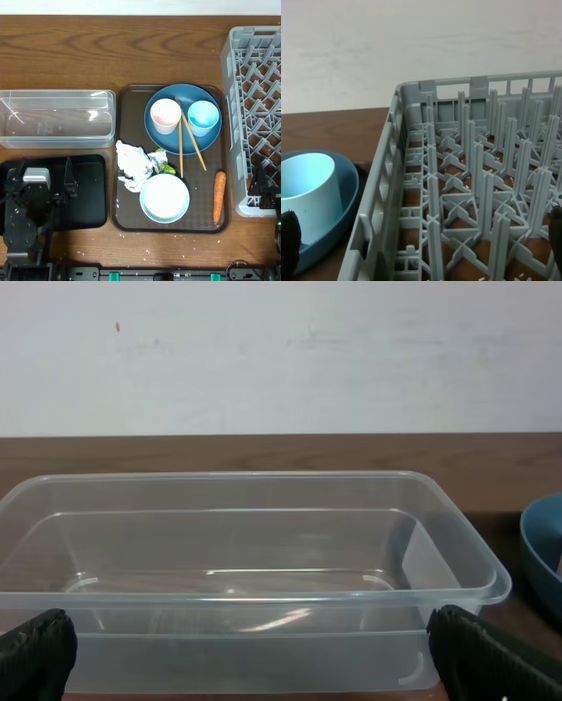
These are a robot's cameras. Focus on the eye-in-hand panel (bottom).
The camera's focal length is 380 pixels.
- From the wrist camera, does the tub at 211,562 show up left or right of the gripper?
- Pretty sure it's left.
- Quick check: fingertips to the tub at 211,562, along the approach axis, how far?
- The tub at 211,562 is 20.8 cm ahead.
